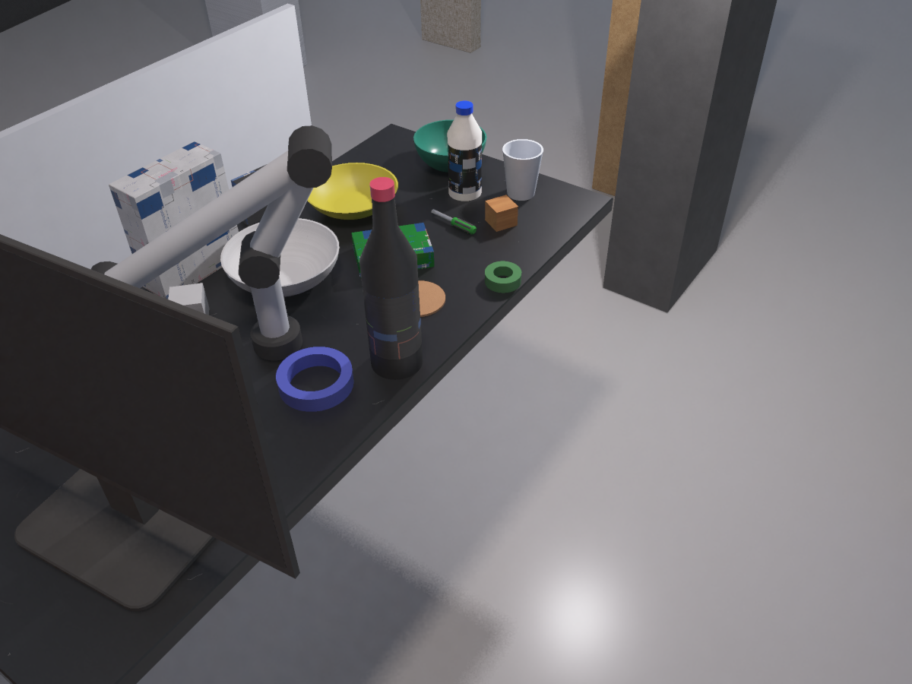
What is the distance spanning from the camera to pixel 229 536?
2.846 ft

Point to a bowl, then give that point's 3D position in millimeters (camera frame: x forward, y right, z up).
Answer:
[348,191], at (1561, -202, 283)

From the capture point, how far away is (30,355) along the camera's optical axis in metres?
0.834

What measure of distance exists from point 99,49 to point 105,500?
3611 millimetres

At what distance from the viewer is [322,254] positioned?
1390mm

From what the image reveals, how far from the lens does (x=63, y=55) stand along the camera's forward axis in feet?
12.949

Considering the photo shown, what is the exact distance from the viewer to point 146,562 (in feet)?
3.159

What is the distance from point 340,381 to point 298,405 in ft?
0.215

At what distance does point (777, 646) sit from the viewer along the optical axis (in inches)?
67.22

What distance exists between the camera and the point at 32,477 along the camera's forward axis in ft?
3.510

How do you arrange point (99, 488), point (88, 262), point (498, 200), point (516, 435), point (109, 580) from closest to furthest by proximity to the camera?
point (109, 580) → point (99, 488) → point (498, 200) → point (88, 262) → point (516, 435)

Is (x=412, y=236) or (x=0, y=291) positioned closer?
(x=0, y=291)

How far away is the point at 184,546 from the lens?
0.977 meters

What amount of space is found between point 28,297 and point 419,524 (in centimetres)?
131.0

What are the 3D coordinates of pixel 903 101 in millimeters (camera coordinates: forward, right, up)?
(3484, 1873, 1007)

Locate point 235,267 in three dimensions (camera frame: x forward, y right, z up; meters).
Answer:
(1.354, -0.359, 0.121)

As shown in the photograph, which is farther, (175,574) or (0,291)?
(175,574)

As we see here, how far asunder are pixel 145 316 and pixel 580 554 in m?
1.407
